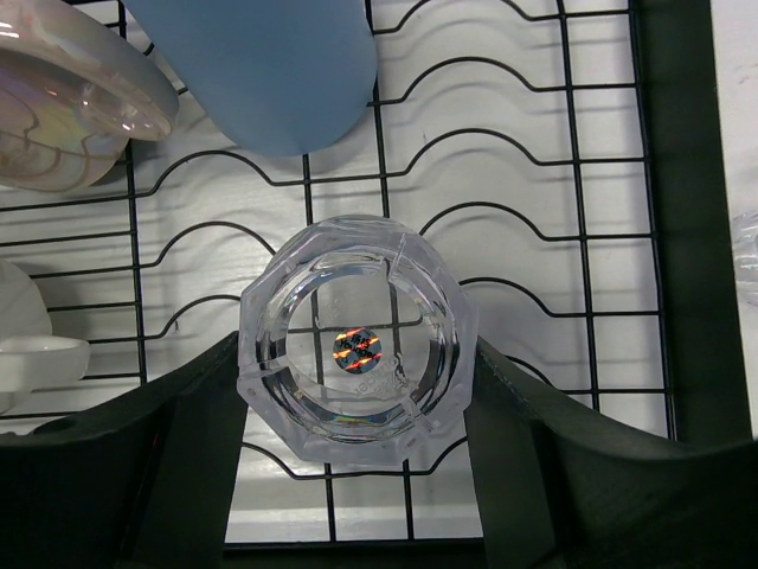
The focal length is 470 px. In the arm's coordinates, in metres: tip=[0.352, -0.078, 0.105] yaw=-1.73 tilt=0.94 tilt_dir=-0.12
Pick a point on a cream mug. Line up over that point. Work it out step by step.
Cream mug: at (25, 344)
Going straight down, the gripper lands at: (358, 342)
Offset right in the picture ≈ -0.149 m
Offset up in the picture ≈ -0.006 m
Picture right, in the arm's axes = (cos(yaw), sin(yaw)) = (cos(-1.73), sin(-1.73)) = (-0.159, -0.987)
Picture up, in the arm's axes = (-sin(yaw), cos(yaw)) = (0.987, -0.159)
Move = offset right · picture right + offset up · picture up = -0.149 · (-0.159, -0.987) + (-0.006) · (0.987, -0.159) = (0.018, 0.148) m
Goal = tip + move = (0.352, -0.078) + (0.018, 0.148) = (0.370, 0.070) m
Length of the move = √(0.018² + 0.148²) = 0.149 m
Lined up to begin with (within 0.02 m)? 0.149 ≥ 0.02, so no
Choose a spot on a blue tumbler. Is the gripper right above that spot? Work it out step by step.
Blue tumbler: at (272, 65)
Going straight down, the gripper lands at: (358, 342)
Offset right in the picture ≈ -0.030 m
Offset up in the picture ≈ 0.091 m
Picture right, in the arm's axes = (cos(yaw), sin(yaw)) = (cos(-1.73), sin(-1.73)) = (-0.159, -0.987)
Picture up, in the arm's axes = (-sin(yaw), cos(yaw)) = (0.987, -0.159)
Move = offset right · picture right + offset up · picture up = -0.030 · (-0.159, -0.987) + 0.091 · (0.987, -0.159) = (0.095, 0.015) m
Goal = tip + move = (0.352, -0.078) + (0.095, 0.015) = (0.447, -0.063) m
Length of the move = √(0.095² + 0.015²) = 0.096 m
Lined up (within 0.02 m)? 0.096 ≥ 0.02, so no
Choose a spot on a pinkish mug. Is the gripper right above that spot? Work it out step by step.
Pinkish mug: at (59, 102)
Going straight down, the gripper lands at: (358, 342)
Offset right in the picture ≈ -0.123 m
Offset up in the picture ≈ 0.092 m
Picture right, in the arm's axes = (cos(yaw), sin(yaw)) = (cos(-1.73), sin(-1.73)) = (-0.159, -0.987)
Picture up, in the arm's axes = (-sin(yaw), cos(yaw)) = (0.987, -0.159)
Move = offset right · picture right + offset up · picture up = -0.123 · (-0.159, -0.987) + 0.092 · (0.987, -0.159) = (0.110, 0.107) m
Goal = tip + move = (0.352, -0.078) + (0.110, 0.107) = (0.462, 0.029) m
Length of the move = √(0.110² + 0.107²) = 0.153 m
Lined up (within 0.02 m)? 0.153 ≥ 0.02, so no
